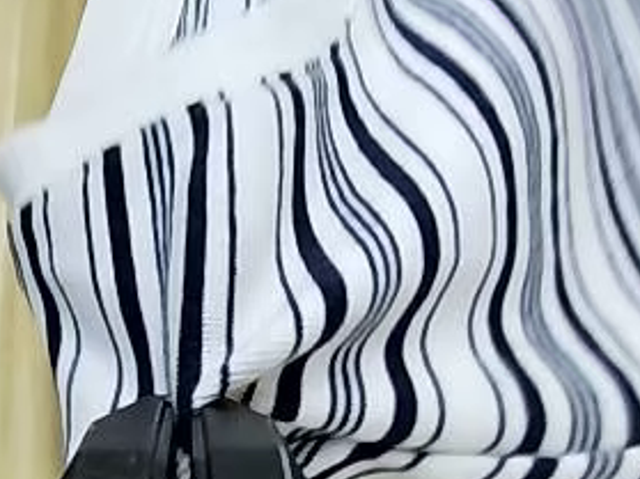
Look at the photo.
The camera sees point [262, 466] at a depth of 7.0 cm.
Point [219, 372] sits 9.7 cm from the camera.
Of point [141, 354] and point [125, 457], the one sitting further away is point [141, 354].
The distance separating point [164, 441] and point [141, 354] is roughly 3.1 cm.
